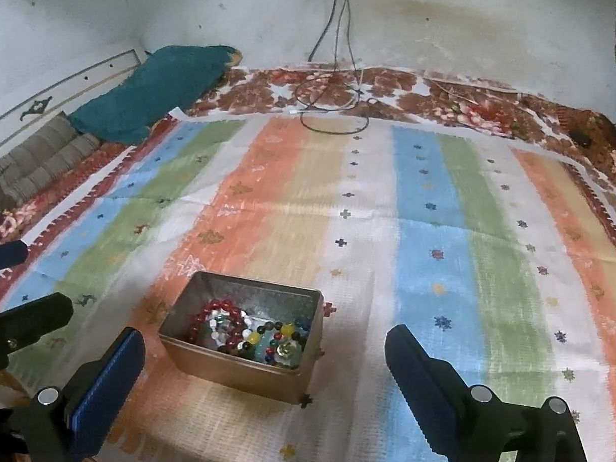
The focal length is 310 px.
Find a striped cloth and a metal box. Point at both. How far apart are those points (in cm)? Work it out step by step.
Striped cloth: pixel (481, 242), depth ≈ 38.6 cm
Metal box: pixel (269, 301), depth ≈ 32.0 cm
Offset across the image ≈ 32.5 cm
Depth offset = 38.6 - 32.0 = 6.6 cm
Total distance = sqrt(offset across the image^2 + depth offset^2) = sqrt(32.5^2 + 6.6^2) = 33.2 cm
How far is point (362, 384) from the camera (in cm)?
27.0
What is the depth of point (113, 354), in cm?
8.8
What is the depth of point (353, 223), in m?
0.448
